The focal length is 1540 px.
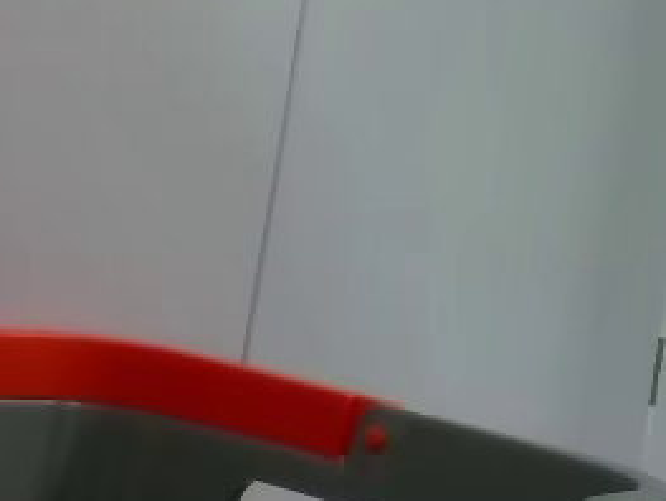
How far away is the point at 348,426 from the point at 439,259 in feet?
0.809

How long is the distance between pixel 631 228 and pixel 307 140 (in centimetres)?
31.5

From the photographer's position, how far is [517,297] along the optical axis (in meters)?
0.844

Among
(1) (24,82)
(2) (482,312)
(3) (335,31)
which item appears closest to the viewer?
(1) (24,82)

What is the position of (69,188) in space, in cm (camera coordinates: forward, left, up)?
(58.8, 9.8, 2.4)

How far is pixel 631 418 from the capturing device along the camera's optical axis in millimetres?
970

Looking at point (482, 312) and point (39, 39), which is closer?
point (39, 39)

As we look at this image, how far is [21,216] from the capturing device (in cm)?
57.4

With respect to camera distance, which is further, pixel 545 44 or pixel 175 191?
pixel 545 44

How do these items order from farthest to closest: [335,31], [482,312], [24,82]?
[482,312] → [335,31] → [24,82]

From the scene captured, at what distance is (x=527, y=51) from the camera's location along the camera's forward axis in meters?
0.812

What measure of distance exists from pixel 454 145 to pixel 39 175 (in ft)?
0.855

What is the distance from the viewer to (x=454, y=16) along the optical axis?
29.79 inches

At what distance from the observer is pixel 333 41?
68.8 centimetres

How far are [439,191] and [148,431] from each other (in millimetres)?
244

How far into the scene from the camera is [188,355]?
0.585 meters

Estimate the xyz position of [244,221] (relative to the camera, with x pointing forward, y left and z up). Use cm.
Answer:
(66.4, 3.8, 1.3)

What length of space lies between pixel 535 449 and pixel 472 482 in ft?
0.089

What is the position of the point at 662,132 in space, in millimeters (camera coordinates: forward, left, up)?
(943, -204, 73)

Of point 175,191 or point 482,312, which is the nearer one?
point 175,191

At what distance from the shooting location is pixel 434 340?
0.788 metres

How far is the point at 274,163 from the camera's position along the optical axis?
67.2cm

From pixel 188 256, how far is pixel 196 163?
3.9 cm
